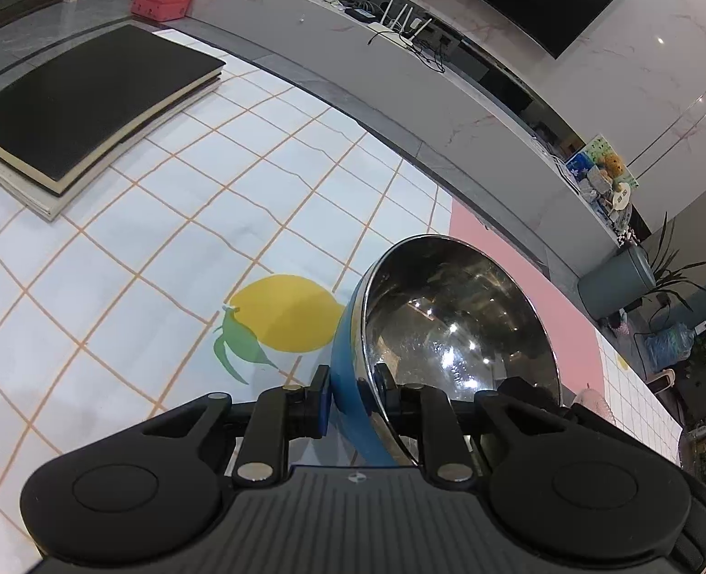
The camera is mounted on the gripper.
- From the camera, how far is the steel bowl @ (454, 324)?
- About 18.9 cm
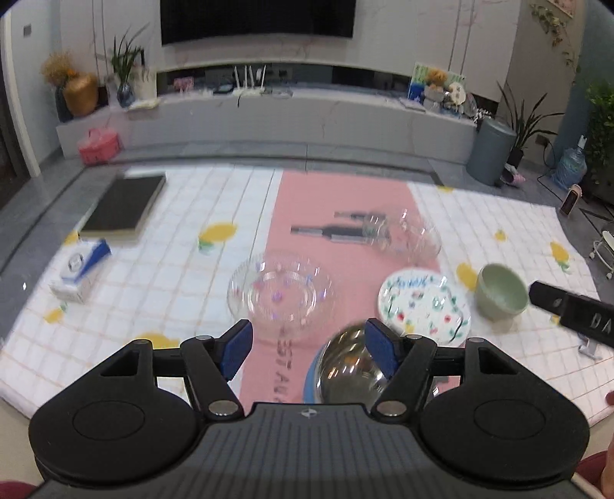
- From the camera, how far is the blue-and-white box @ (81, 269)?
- About 35.2 cm
